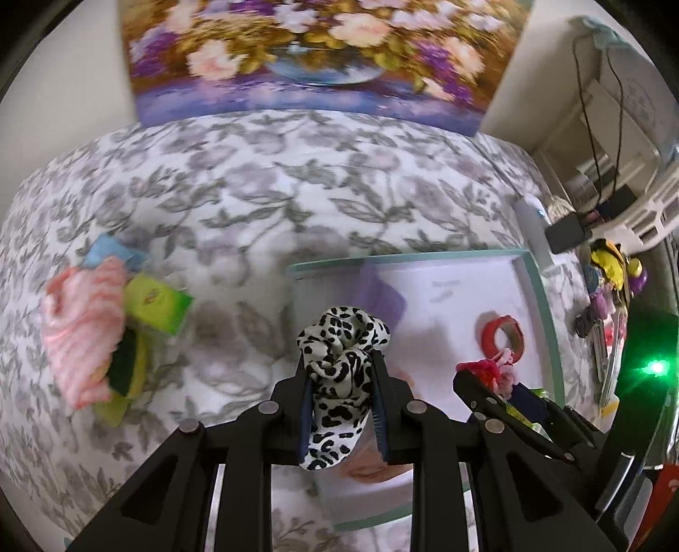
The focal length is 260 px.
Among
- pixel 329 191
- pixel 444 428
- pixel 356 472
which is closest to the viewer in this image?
pixel 444 428

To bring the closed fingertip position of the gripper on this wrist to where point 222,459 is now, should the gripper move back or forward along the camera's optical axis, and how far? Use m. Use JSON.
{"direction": "back", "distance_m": 0.067}

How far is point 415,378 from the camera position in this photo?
0.726ft

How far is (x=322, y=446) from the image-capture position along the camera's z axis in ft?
0.316

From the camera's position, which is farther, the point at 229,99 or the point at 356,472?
the point at 229,99

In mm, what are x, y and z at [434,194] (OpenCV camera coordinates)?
(121, -123, 298)

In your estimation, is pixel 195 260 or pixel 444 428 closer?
pixel 444 428

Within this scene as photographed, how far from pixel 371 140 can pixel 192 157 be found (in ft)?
0.803

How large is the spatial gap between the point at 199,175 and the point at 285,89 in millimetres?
181

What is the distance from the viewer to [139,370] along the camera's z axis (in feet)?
0.559

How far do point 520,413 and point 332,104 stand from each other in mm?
442

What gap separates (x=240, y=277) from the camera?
0.755 ft

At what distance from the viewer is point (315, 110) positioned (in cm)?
32.6

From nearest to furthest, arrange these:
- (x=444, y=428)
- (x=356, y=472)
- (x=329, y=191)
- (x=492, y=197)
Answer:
1. (x=444, y=428)
2. (x=356, y=472)
3. (x=329, y=191)
4. (x=492, y=197)

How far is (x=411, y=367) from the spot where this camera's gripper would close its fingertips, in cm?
12.0

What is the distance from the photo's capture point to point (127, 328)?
16.8cm

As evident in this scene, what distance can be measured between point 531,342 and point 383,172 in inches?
11.08

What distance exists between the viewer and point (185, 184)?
255 millimetres

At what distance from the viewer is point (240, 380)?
7.96 inches

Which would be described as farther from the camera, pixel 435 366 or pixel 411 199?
pixel 411 199

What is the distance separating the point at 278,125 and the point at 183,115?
0.168 meters

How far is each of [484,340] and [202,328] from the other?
27.5 cm

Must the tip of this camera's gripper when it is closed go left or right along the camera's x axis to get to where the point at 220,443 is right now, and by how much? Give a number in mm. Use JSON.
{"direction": "left", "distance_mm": 36}

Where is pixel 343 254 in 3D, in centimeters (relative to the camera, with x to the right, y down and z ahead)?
(0.5, -3.6, 25.3)

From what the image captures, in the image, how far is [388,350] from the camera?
22.6cm

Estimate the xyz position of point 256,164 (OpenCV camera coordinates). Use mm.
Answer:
(-99, -154, 276)

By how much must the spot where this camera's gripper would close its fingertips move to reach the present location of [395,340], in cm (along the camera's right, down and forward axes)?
(5.2, 0.9, 10.0)
